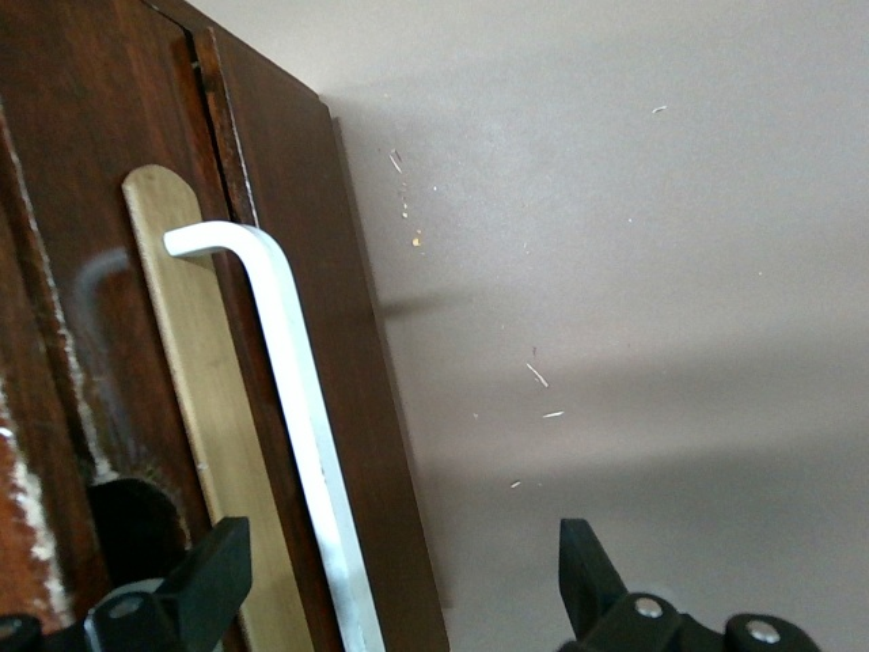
Across and up/down, how far is the pale wood strip at (x=204, y=381) from where the TCP is pointing? No need to be exact.
6 centimeters left and 5 centimeters up, roughly.
